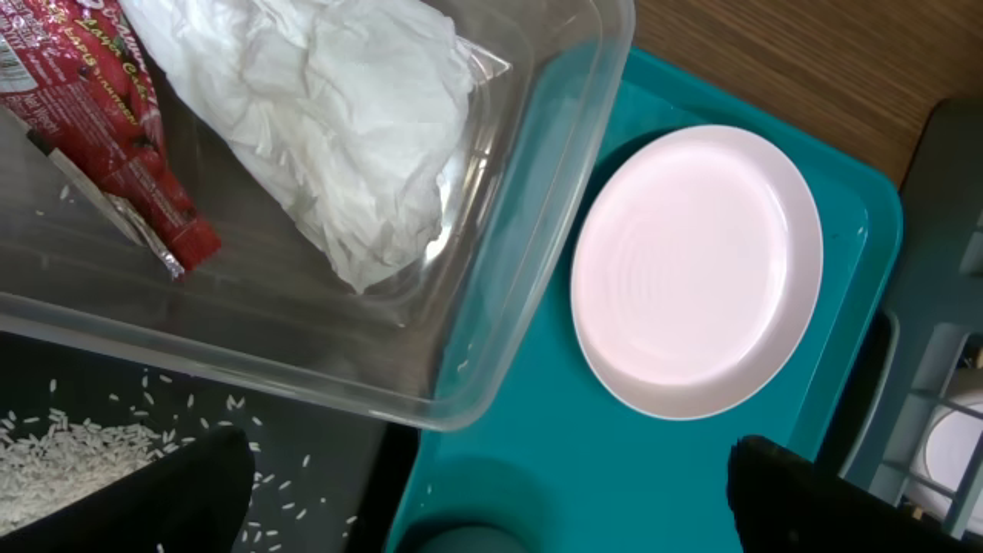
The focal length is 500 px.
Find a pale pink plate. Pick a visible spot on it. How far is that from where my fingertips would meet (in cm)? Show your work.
Where the fingertips would meet: at (488, 454), depth ≈ 9.5 cm
Pale pink plate: at (695, 289), depth ≈ 33.6 cm
Ahead = object depth − fingertip depth = 33.6 − 9.5 = 24.1 cm
Right of the fingertips ≈ 13.7 cm
Down from the fingertips ≈ -2.6 cm
Straight-line distance = √(ahead² + right² + down²) = √(24.1² + 13.7² + (-2.6)²) = 27.8 cm
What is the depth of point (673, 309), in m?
0.33
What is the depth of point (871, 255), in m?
0.37
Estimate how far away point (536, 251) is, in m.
0.19
